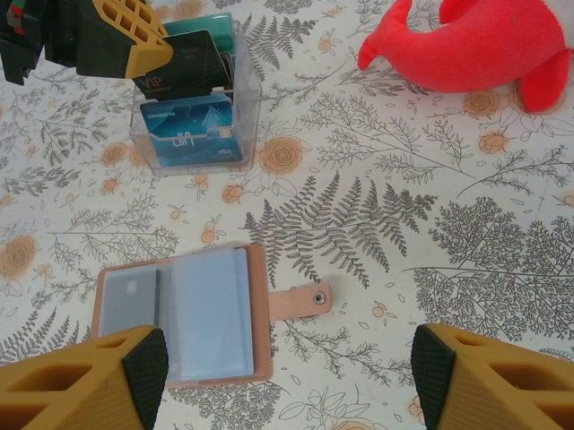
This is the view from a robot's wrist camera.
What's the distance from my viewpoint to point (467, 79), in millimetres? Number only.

271

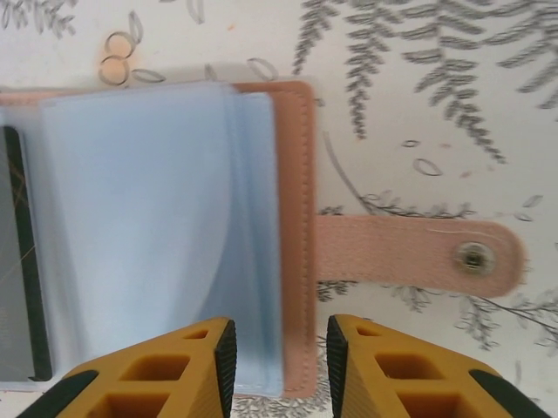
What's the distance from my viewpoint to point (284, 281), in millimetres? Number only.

111

